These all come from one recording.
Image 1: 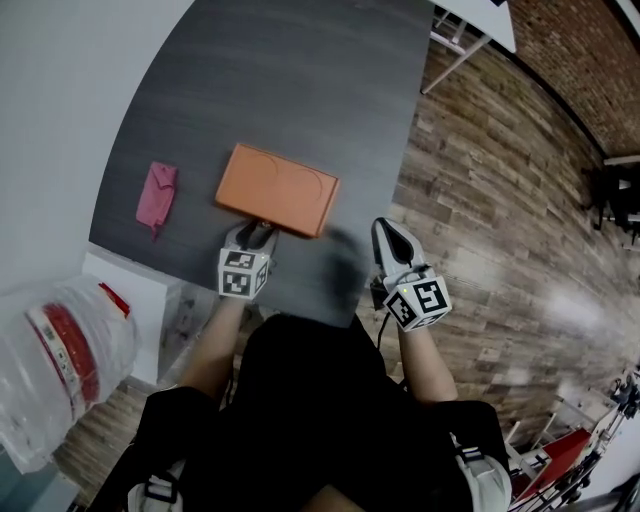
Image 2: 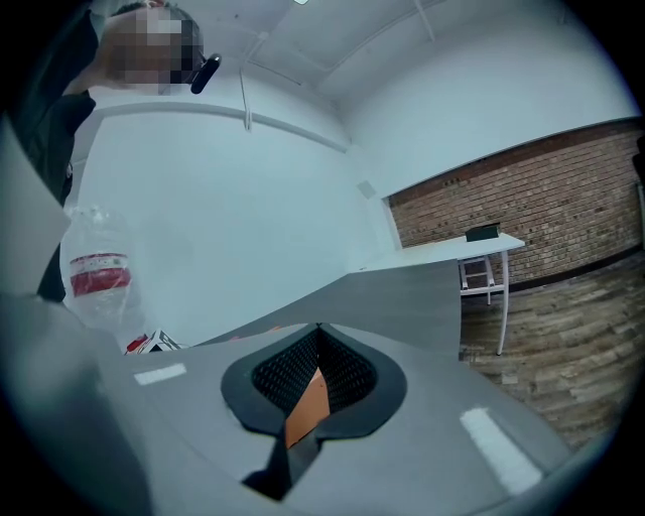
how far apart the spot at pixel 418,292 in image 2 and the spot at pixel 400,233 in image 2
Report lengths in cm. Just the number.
134.1
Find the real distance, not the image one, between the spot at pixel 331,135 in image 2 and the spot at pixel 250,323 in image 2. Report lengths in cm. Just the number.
176.3
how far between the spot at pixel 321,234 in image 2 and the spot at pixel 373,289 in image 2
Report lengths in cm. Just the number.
54.5
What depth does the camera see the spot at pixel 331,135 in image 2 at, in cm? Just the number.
137.4
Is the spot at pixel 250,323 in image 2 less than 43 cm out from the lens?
no
